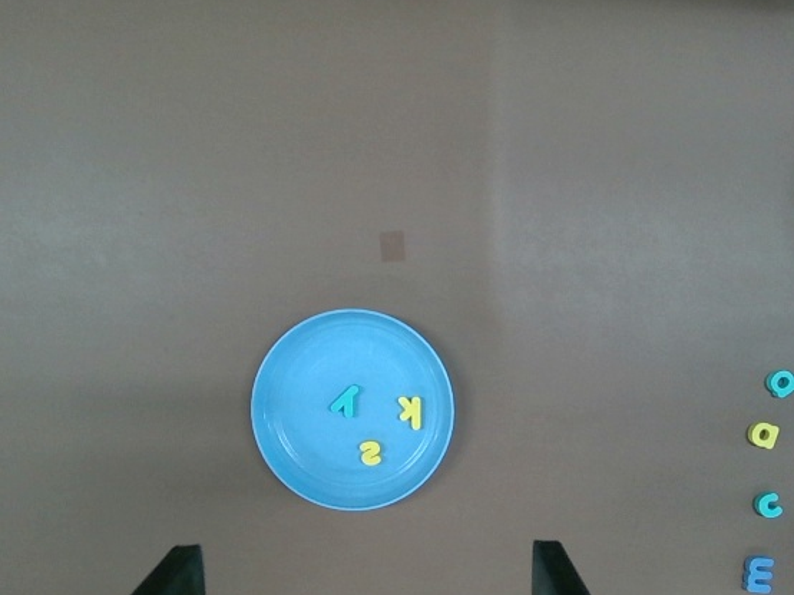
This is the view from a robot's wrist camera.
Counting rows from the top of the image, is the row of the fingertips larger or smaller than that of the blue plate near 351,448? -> Larger.
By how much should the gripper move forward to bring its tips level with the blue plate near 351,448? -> About 0.393 meters.
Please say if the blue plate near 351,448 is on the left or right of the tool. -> Left.
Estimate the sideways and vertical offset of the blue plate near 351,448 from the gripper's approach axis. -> Left by 0.045 meters, down by 0.079 meters.
